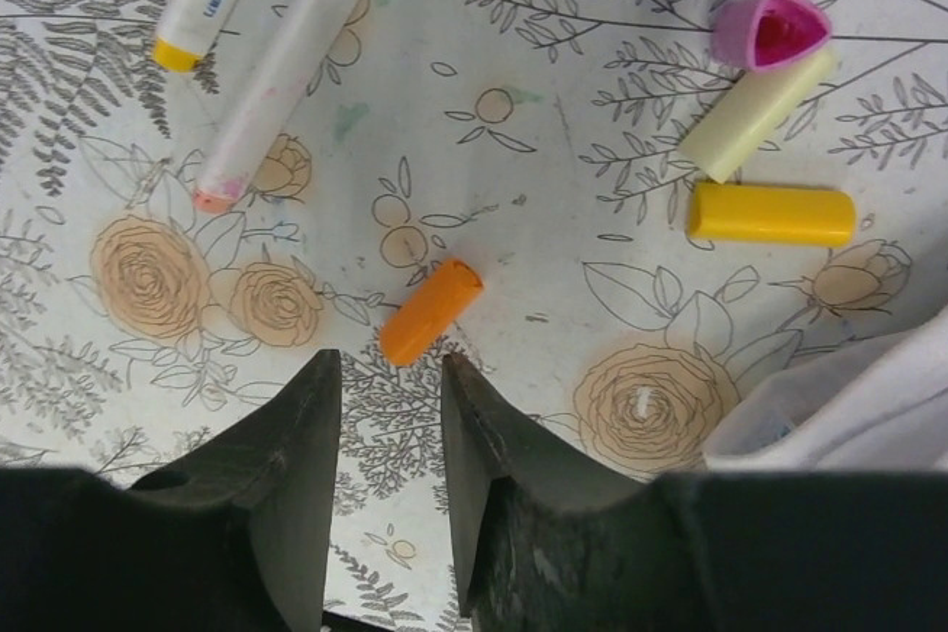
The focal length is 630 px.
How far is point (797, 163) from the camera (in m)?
0.135
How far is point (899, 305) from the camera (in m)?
0.140
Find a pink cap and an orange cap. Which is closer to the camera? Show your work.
Pink cap: pixel (768, 29), depth ≈ 10.7 cm
Orange cap: pixel (429, 310), depth ≈ 16.3 cm
Compare the depths: 10.7 < 16.3
Closer: pink cap
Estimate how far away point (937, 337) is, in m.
0.123
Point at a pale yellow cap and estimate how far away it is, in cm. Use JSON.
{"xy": [757, 113], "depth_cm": 12.4}
